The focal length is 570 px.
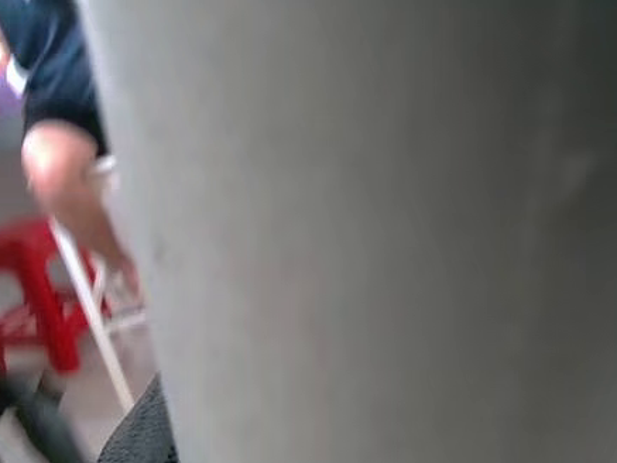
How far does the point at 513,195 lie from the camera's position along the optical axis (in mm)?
43

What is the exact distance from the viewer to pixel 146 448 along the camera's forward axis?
0.209ft

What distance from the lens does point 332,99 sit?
4.3 centimetres

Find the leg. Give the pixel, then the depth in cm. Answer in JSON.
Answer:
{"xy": [398, 227], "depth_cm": 4.5}

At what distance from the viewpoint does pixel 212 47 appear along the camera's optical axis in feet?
0.143

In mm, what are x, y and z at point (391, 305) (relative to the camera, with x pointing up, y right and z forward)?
(-6, 7, 47)

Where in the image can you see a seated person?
(33, 47)

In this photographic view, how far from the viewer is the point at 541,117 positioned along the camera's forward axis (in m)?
0.042

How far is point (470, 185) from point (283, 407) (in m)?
0.026

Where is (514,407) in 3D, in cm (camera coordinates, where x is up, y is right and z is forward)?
(-1.6, 1.8, 5.0)

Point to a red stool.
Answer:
(19, 285)

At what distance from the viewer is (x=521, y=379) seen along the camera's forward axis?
0.049 metres

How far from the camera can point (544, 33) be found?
4.0 cm

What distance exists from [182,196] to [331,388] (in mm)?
21

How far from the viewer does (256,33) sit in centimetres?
4.2
